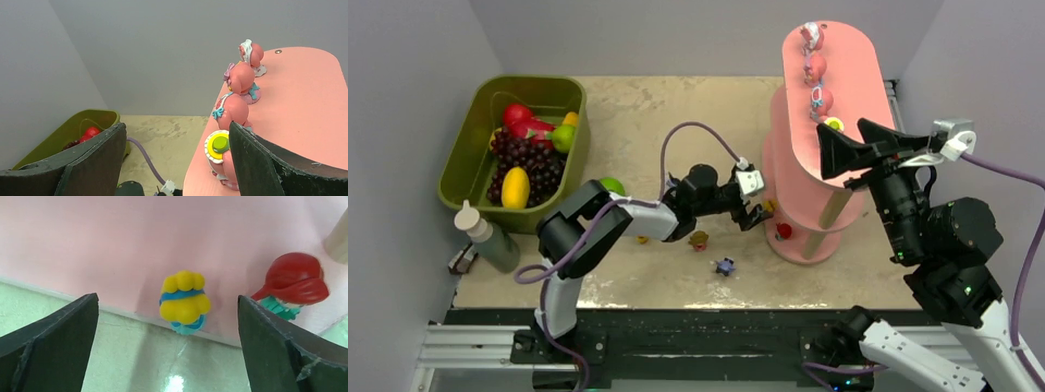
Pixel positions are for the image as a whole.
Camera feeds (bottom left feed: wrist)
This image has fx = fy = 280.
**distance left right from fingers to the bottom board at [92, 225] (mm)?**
Left by 71 millimeters.

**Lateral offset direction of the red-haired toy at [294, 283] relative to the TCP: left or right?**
Right.

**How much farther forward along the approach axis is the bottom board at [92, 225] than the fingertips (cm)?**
Around 10.5 centimeters.

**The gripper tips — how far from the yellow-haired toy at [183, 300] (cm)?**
Around 1.1 centimeters.

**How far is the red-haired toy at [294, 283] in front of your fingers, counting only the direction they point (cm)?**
Around 1.0 centimeters.

